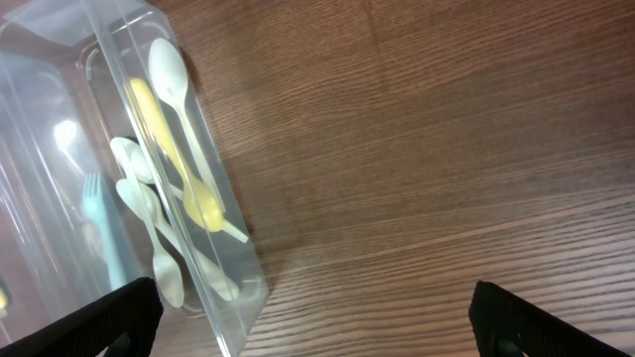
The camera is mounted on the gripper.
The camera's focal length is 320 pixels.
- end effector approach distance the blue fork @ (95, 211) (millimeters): 219
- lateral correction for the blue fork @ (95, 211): left
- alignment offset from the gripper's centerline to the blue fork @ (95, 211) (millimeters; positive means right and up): [-234, -103]
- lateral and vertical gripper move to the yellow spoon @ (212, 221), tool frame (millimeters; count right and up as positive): [-94, -88]
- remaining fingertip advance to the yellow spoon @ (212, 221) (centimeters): 18
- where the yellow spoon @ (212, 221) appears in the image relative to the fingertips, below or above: above
